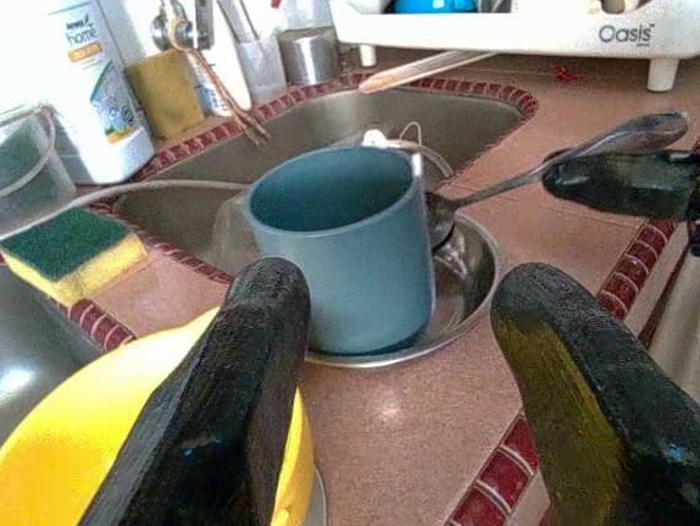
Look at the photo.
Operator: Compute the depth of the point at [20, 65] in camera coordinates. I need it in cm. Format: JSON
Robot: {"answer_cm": 45.5}
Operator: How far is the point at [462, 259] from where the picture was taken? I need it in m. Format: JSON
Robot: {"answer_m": 0.289}
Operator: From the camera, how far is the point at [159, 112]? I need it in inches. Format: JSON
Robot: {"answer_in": 23.3}
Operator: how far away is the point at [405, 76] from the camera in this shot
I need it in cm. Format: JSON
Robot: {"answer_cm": 62.2}
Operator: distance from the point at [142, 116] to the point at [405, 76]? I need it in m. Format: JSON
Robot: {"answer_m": 0.330}
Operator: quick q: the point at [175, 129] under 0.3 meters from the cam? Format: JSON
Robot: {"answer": false}
